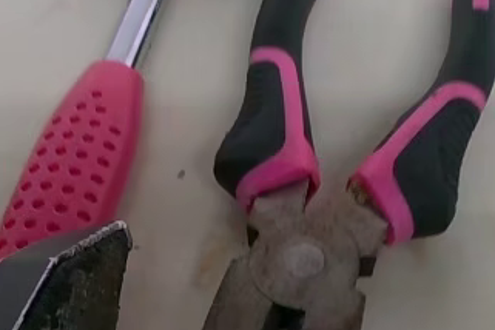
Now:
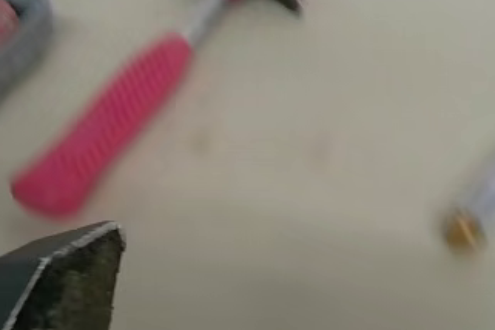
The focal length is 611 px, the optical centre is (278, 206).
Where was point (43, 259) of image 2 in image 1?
on the gripper
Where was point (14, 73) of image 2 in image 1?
out of view
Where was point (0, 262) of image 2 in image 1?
on the gripper
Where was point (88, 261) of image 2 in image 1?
on the gripper
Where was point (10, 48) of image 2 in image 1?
out of view
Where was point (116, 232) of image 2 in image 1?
on the gripper
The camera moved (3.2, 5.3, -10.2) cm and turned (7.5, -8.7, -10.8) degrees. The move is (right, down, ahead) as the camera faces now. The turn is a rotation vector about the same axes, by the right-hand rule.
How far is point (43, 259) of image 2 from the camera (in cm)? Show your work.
Match in image 1: it moves with the camera, so can't triangulate
Depth ≈ 7.3 cm
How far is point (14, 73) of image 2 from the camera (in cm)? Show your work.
Match in image 1: out of view, so can't triangulate
Depth ≈ 25.1 cm
